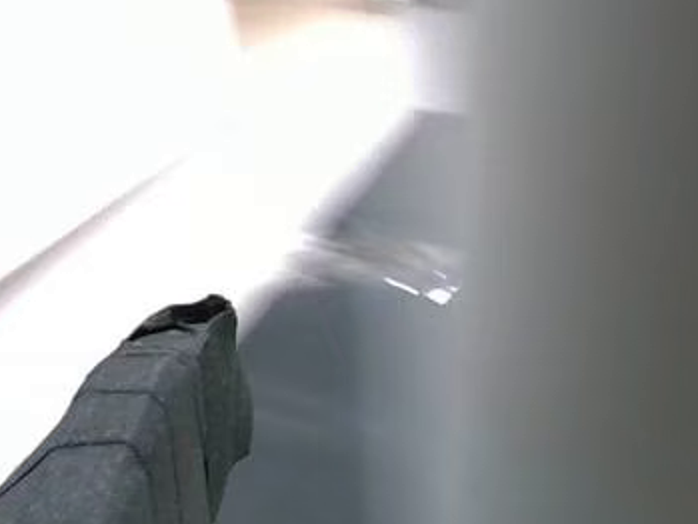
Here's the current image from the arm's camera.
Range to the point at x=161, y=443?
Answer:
It's 74mm away.
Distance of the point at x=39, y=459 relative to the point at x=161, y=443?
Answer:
About 10mm, straight-line.
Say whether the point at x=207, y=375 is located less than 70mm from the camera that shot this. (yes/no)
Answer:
no
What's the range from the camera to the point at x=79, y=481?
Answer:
Approximately 67mm.
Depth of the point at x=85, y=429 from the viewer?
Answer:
Looks like 73mm.
